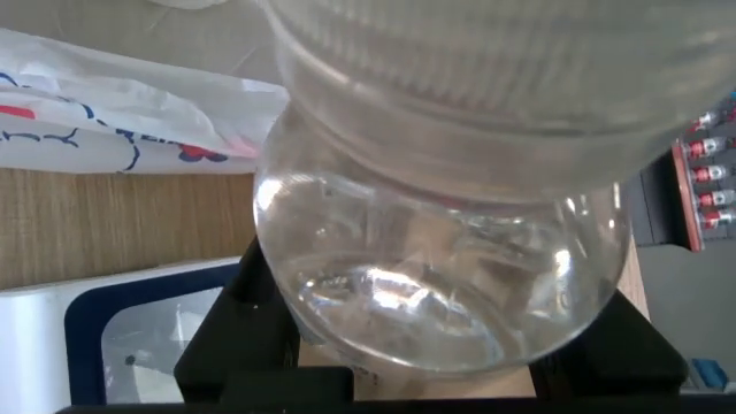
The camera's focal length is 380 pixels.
What's the range from the camera to the point at x=104, y=376 in centimeters?
15.7 centimetres.
Is the point at x=30, y=299 or is the point at x=82, y=221 the farther one from the camera?
The point at x=82, y=221.
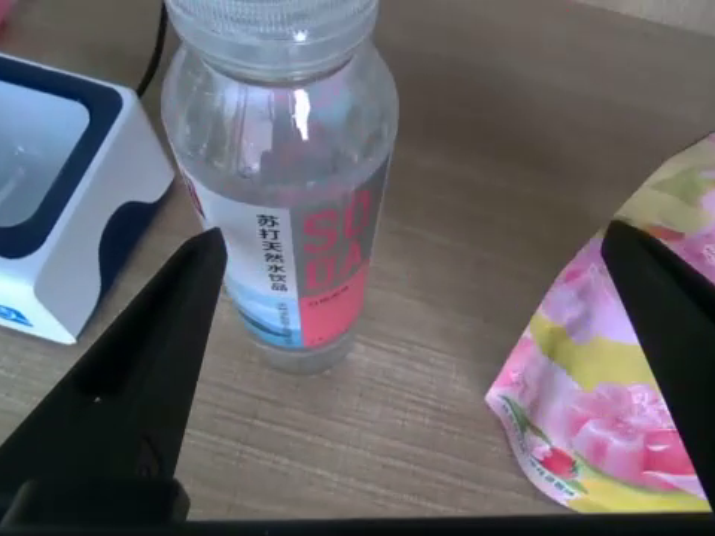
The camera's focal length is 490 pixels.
What's the range from the camera to the point at x=97, y=52 in centimeters?
33.4 centimetres.
Is the point at x=505, y=125 or is the point at x=355, y=48 the farther one from the camera?
The point at x=505, y=125.
